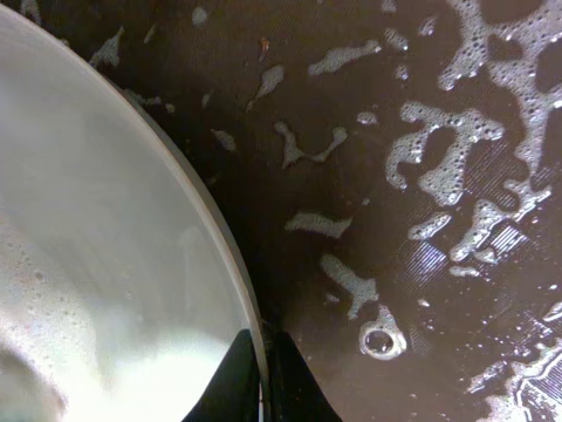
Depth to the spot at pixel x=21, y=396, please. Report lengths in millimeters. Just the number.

131

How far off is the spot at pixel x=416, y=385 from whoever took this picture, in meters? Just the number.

0.092

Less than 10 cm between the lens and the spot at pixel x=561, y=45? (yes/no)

yes

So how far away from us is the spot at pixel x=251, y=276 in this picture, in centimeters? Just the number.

9.6

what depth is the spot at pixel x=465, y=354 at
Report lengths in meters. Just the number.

0.087

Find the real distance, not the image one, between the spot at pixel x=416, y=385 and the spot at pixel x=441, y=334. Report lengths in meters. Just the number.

0.015

